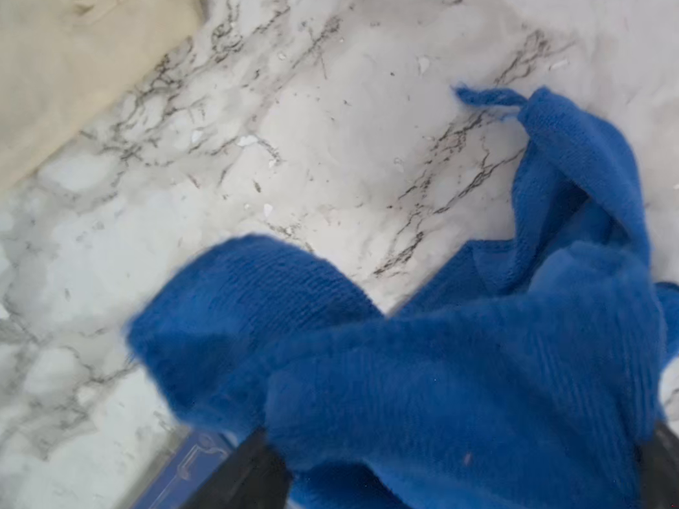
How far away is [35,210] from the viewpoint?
0.29 m

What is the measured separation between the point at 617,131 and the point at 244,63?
0.17 meters

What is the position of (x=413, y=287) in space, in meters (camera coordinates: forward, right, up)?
(0.199, 0.035, -0.014)

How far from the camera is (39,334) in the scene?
1.004 feet

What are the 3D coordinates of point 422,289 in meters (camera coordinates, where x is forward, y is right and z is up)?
(0.197, 0.039, -0.014)

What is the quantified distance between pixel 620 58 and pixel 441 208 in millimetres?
94

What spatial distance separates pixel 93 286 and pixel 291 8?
0.18 metres

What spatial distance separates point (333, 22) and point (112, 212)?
156mm

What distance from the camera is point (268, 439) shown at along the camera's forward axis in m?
0.09

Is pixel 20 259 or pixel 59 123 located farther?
pixel 20 259

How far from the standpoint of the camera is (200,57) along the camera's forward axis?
232mm

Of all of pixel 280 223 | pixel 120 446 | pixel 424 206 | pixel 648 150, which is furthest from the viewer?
pixel 120 446

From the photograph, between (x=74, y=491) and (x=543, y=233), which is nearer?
(x=543, y=233)

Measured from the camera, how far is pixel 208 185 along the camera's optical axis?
24.0 cm

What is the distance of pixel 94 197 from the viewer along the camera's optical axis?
274 mm

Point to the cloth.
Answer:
[463, 353]

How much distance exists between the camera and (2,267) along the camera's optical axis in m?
0.31

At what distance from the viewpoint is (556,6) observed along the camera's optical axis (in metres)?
0.15
